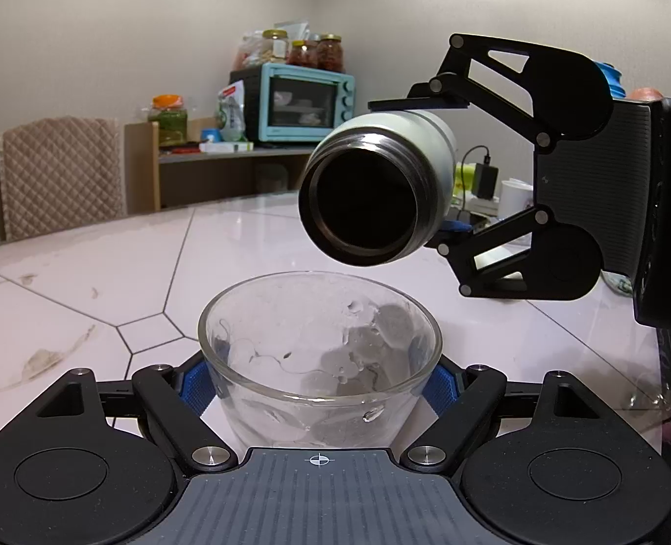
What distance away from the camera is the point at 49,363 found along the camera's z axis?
198 mm

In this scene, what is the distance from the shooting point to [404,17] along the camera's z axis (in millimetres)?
1166

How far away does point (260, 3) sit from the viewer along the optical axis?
4.120 feet

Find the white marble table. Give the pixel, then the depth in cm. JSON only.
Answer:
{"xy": [73, 291], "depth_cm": 29.3}

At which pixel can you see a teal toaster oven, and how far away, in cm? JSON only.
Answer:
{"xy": [303, 102], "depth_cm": 131.2}

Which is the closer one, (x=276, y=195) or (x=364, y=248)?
(x=364, y=248)

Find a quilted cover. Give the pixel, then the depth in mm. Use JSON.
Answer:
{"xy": [58, 173], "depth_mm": 861}

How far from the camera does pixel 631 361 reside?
0.256m

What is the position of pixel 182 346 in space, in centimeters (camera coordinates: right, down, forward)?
(-10.9, 5.4, 24.6)

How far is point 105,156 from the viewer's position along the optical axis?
0.976 metres

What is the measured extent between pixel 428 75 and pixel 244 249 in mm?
1111

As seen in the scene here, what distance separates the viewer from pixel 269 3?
4.203 ft

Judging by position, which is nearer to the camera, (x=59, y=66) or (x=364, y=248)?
(x=364, y=248)

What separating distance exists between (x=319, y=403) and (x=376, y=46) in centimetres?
153.2

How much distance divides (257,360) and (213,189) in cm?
135.8

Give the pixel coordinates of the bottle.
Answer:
[376,193]

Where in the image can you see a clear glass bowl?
(320,359)

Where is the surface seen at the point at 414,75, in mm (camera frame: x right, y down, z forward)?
(300, -730, 1224)

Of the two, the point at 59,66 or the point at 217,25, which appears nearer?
the point at 59,66

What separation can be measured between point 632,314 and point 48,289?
0.656 meters

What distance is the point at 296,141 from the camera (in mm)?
1310

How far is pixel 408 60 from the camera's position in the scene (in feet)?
4.000
